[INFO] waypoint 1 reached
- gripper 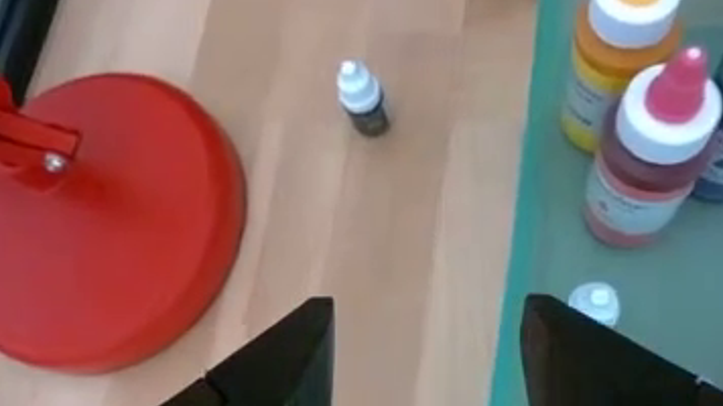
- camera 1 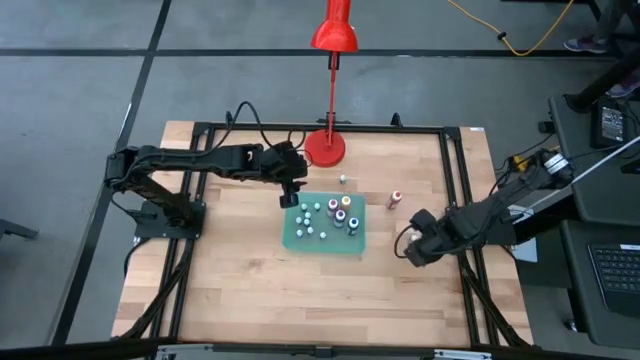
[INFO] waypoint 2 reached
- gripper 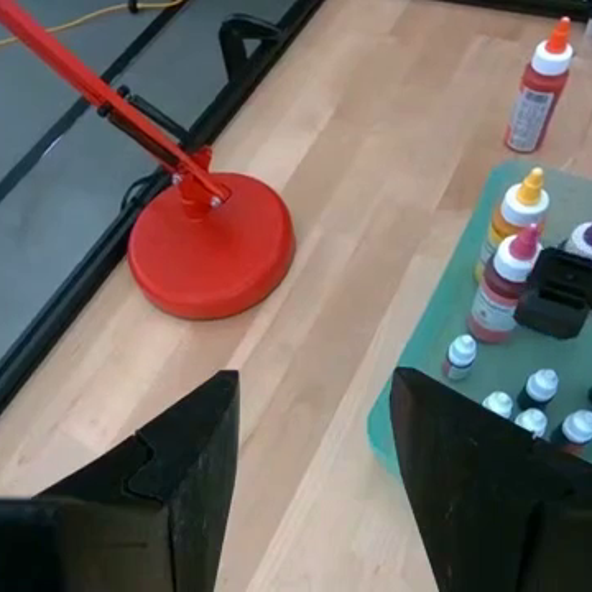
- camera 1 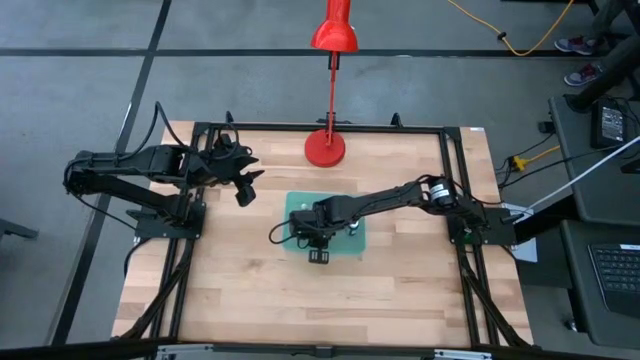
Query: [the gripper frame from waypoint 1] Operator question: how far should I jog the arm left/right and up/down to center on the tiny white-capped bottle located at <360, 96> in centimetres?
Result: Move 2 centimeters to the left and 0 centimeters up.
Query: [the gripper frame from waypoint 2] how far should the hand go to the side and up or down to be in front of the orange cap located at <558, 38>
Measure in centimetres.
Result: The offset is 21 centimeters to the right and 11 centimeters up.
